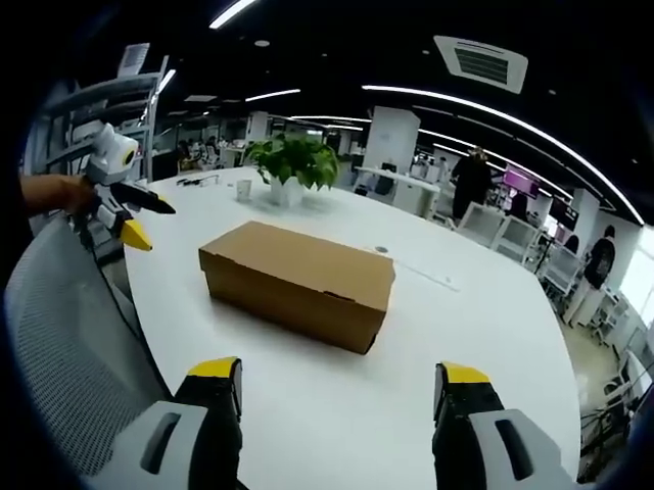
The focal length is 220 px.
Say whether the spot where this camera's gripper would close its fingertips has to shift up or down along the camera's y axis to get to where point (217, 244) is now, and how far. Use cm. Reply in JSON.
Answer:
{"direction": "up", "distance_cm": 8.4}

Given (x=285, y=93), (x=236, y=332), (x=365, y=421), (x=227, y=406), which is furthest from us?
(x=285, y=93)

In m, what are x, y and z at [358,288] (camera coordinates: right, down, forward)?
(0.028, 0.035, 0.282)

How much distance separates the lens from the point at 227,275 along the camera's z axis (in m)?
0.301

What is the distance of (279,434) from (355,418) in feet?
0.298

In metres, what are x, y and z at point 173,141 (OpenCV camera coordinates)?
(-4.698, -3.476, 4.146)

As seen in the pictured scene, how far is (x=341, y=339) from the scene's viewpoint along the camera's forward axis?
29.4cm

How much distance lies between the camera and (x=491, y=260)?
0.758 meters

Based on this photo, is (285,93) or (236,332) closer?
(236,332)

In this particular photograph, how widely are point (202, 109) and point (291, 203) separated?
662.1 cm

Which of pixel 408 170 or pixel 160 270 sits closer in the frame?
pixel 160 270

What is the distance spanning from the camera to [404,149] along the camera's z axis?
16.512 ft

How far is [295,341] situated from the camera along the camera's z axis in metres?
0.300

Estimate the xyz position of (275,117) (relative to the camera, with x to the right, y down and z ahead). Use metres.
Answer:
(-1.810, -4.267, 5.176)

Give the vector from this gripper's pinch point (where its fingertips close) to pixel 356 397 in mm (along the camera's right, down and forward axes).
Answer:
(13, 116, 106)

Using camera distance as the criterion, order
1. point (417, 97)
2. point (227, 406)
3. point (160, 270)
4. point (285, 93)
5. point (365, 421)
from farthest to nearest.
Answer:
point (285, 93)
point (417, 97)
point (160, 270)
point (365, 421)
point (227, 406)

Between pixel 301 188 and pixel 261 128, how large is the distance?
19.942ft

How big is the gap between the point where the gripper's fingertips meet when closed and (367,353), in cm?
19.4

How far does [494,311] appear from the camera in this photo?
0.441m

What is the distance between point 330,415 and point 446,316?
1.026 ft

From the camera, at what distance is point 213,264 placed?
11.84 inches

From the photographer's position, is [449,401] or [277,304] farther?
[277,304]

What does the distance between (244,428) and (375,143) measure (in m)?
6.138

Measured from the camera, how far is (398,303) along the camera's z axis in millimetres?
419

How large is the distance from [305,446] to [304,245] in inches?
11.86

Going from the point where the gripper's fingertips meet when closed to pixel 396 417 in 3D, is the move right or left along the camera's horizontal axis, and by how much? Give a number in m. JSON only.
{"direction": "right", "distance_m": 0.064}

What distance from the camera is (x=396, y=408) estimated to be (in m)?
0.223
